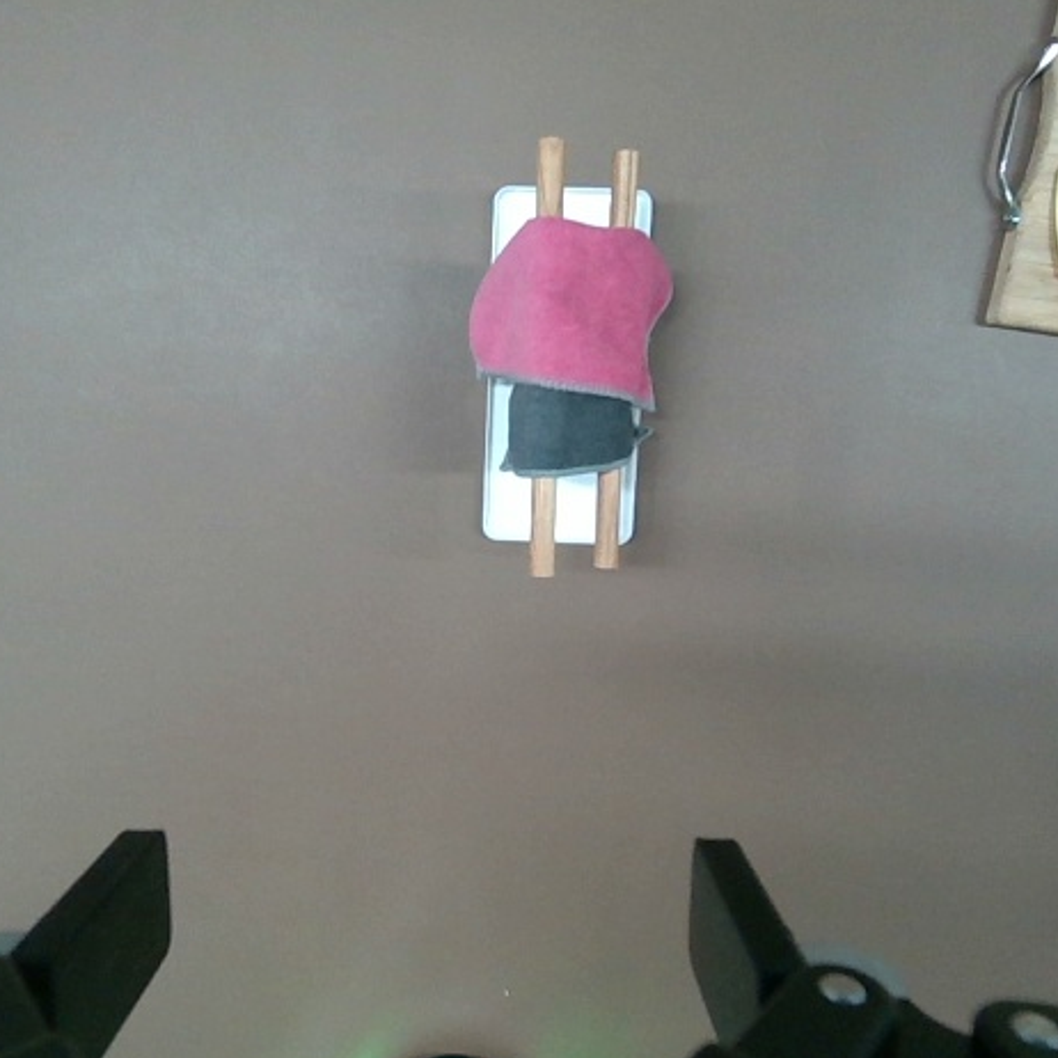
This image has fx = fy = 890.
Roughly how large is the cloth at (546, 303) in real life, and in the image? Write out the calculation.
True size ≈ 11.1 cm
Edge pixels: (476, 292), (655, 321)
Apparent size = √((655 - 476)² + (321 - 292)²) = 181 px
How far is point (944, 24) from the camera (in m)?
0.573
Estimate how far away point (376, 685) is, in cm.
66.4
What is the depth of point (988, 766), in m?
0.654
